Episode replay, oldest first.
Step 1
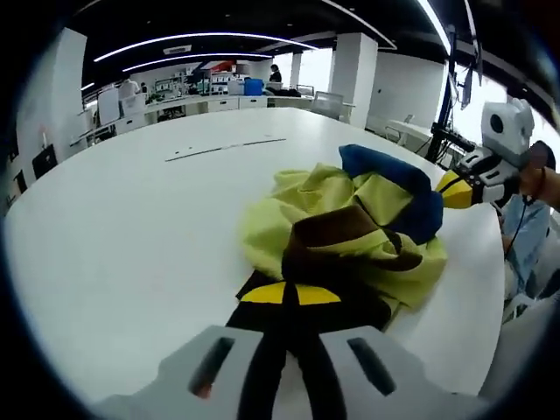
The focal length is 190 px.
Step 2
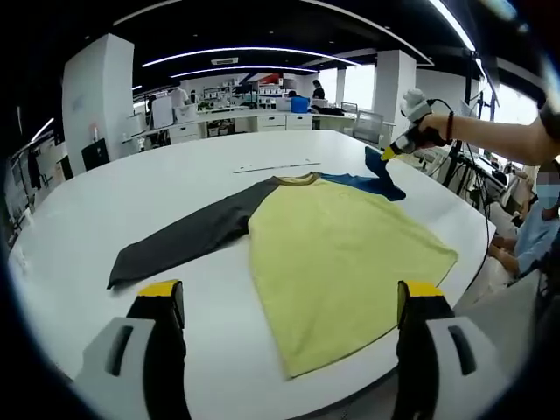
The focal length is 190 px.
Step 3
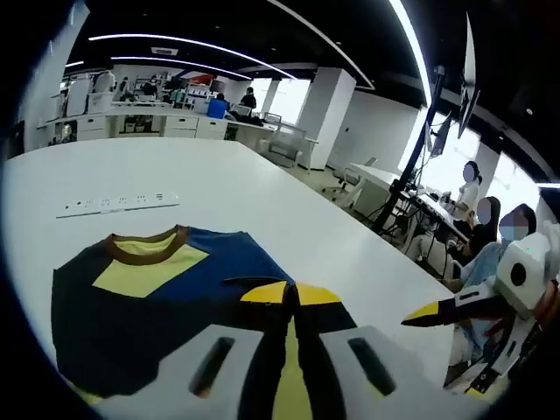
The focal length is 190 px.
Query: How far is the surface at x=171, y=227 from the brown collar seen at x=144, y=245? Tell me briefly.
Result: Roughly 2.6 inches in a straight line.
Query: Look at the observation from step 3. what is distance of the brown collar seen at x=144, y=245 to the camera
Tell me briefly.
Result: The brown collar seen at x=144, y=245 sits about 7.8 inches away.
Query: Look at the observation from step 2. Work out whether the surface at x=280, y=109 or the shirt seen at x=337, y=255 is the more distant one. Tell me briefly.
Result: I'd go with the surface at x=280, y=109.
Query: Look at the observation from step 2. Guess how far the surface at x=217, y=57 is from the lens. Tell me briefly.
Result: Its depth is about 165.0 inches.
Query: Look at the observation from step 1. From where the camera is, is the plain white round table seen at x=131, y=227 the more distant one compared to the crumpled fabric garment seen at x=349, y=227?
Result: Yes
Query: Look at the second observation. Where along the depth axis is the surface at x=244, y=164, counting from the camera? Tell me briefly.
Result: Estimated at 23.3 inches.
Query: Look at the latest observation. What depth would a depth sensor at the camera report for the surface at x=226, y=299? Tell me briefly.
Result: 7.3 inches, roughly.
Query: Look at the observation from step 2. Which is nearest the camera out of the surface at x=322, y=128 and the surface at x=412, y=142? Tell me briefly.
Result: the surface at x=412, y=142
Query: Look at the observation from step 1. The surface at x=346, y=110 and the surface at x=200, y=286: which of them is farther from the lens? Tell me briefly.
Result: The more distant is the surface at x=346, y=110.
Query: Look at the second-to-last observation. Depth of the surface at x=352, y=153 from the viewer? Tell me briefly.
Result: It's 30.2 inches away.
